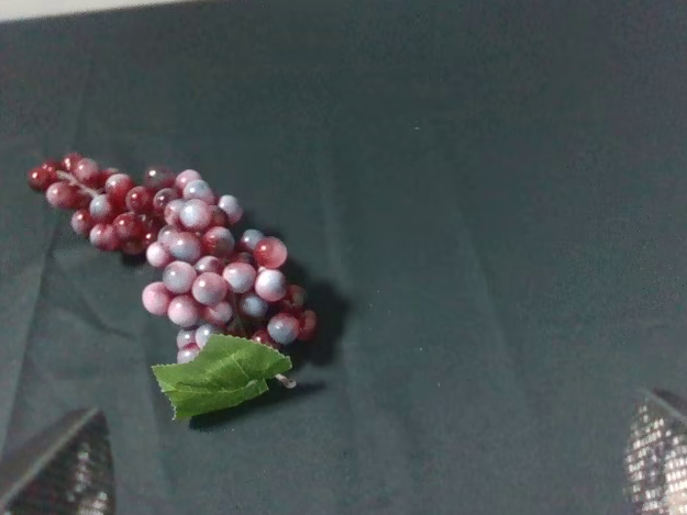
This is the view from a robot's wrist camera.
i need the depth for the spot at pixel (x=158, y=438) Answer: 40.1 cm
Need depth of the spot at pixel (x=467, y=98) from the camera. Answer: 51.6 cm
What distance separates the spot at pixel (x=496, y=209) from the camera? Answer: 46.0 cm
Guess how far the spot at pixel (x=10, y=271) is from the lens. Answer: 47.3 cm
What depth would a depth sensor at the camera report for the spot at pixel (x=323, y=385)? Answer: 40.7 cm
